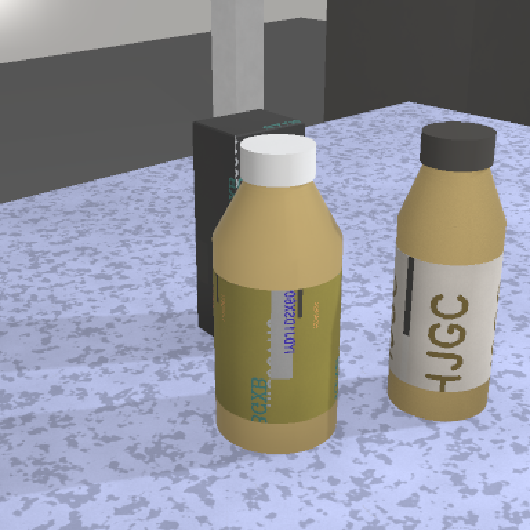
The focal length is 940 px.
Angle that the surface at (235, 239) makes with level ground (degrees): 61
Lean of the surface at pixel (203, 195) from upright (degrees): 0
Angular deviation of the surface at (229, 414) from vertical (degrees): 1
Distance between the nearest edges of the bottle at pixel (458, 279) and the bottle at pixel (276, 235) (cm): 2.8
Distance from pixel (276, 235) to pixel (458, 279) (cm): 8.3
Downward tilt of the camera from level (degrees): 23
